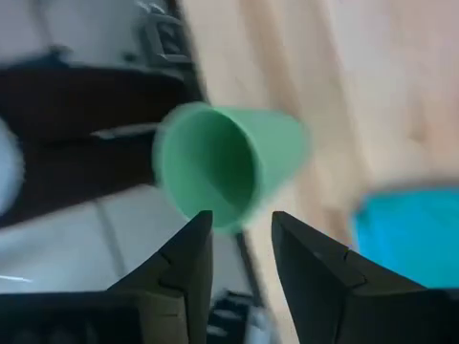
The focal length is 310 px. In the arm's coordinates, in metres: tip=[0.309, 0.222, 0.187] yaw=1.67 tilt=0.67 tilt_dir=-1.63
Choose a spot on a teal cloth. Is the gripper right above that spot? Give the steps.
Teal cloth: pixel (444, 234)
Where the gripper would land: (377, 148)
Error right in the image ≈ 0.054 m
Error up in the image ≈ -0.053 m
Image right, in the arm's axes = (cos(yaw), sin(yaw)) = (cos(1.67), sin(1.67)) = (-0.099, 0.995)
Image up, in the arm's axes = (-sin(yaw), cos(yaw)) = (-0.995, -0.099)
Move = error right · image right + error up · image up = 0.054 · (-0.099, 0.995) + (-0.053) · (-0.995, -0.099) = (0.047, 0.059) m
Target = tip + move = (0.309, 0.222) + (0.047, 0.059) = (0.356, 0.281) m
Distance to move = √(0.047² + 0.059²) = 0.075 m
Lined up (within 0.02 m)? 0.075 ≥ 0.02, so no
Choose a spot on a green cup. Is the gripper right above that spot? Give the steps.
Green cup: pixel (229, 151)
Where the gripper would land: (377, 148)
Error right in the image ≈ -0.100 m
Error up in the image ≈ -0.005 m
Image right, in the arm's axes = (cos(yaw), sin(yaw)) = (cos(1.67), sin(1.67)) = (-0.099, 0.995)
Image up, in the arm's axes = (-sin(yaw), cos(yaw)) = (-0.995, -0.099)
Move = error right · image right + error up · image up = -0.100 · (-0.099, 0.995) + (-0.005) · (-0.995, -0.099) = (0.015, -0.099) m
Target = tip + move = (0.309, 0.222) + (0.015, -0.099) = (0.324, 0.123) m
Distance to move = √(0.015² + (-0.099)²) = 0.100 m
Lined up (within 0.02 m)? 0.100 ≥ 0.02, so no
